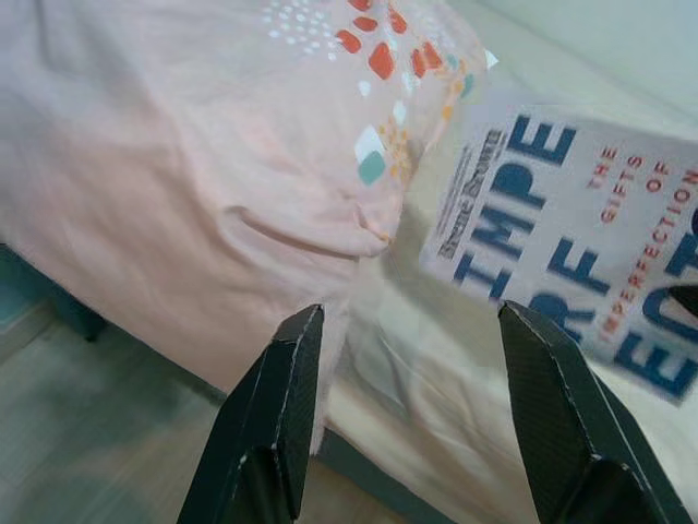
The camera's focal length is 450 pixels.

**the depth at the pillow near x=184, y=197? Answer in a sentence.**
The distance from the camera to the pillow near x=184, y=197 is 250 millimetres.

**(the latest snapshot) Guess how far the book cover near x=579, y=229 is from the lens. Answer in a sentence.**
The depth at the book cover near x=579, y=229 is 301 millimetres.

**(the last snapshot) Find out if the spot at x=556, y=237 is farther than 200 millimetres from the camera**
Yes

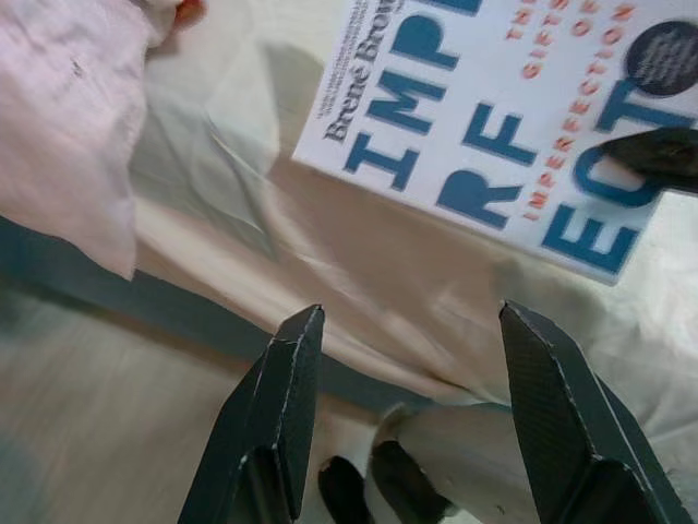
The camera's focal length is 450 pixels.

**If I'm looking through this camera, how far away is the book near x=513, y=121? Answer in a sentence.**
Seen from the camera, the book near x=513, y=121 lies at a depth of 245 millimetres.

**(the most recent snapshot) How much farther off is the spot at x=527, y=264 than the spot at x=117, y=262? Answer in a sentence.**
How much farther the spot at x=527, y=264 is than the spot at x=117, y=262 from the camera: 89 millimetres.

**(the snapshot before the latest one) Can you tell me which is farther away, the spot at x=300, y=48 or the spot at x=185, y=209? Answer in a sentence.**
Seen from the camera, of the spot at x=300, y=48 and the spot at x=185, y=209 the further one is the spot at x=300, y=48.

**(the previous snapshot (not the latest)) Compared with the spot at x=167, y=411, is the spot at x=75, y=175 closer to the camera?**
Yes

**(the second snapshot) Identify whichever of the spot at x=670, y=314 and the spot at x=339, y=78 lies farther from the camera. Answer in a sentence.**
Seen from the camera, of the spot at x=670, y=314 and the spot at x=339, y=78 the further one is the spot at x=670, y=314.

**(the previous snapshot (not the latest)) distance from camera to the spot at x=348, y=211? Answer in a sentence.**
The distance between the lens and the spot at x=348, y=211 is 322 millimetres.

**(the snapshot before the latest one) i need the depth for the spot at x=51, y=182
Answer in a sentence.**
The range from the camera to the spot at x=51, y=182 is 270 millimetres.

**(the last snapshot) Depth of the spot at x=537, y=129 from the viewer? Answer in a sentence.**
The spot at x=537, y=129 sits 241 millimetres from the camera.

